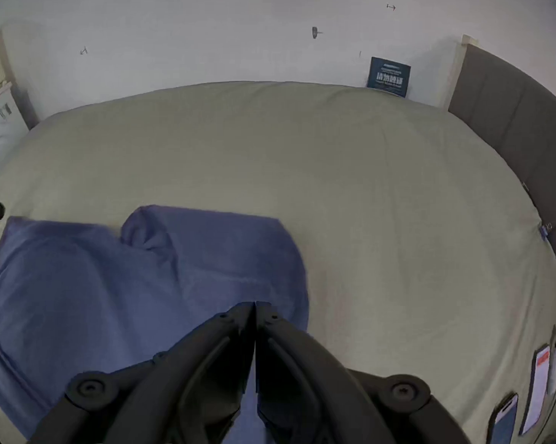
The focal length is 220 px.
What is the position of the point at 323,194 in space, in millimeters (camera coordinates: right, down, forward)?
(65, -39, 304)

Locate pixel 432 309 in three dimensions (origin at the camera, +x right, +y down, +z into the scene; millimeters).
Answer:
(184, 105, 204)

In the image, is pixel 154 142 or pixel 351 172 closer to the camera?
pixel 351 172

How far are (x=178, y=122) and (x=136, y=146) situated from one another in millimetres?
119

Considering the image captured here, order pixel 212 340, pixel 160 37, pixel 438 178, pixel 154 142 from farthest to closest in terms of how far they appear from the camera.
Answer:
pixel 160 37 → pixel 154 142 → pixel 438 178 → pixel 212 340

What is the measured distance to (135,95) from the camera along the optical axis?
2.040ft

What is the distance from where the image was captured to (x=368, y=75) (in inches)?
25.59

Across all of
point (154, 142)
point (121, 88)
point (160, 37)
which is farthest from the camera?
point (121, 88)

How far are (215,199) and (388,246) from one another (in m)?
0.240

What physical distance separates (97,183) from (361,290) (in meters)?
0.459

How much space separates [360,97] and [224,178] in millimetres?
523

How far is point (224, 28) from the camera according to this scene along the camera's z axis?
51.7 cm

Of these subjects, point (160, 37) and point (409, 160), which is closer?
point (409, 160)

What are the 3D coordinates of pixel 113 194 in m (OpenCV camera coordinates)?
(-0.274, -0.043, 0.290)

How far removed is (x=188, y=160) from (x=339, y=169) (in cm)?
25.7

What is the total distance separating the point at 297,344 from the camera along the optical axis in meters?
0.073

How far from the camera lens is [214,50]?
1.903ft

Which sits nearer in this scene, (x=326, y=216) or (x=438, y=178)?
(x=326, y=216)

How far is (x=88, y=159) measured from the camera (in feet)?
1.150

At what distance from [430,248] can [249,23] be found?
0.798 m

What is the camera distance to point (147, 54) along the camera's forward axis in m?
0.547

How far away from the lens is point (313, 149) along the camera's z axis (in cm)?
36.9

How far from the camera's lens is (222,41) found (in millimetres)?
556
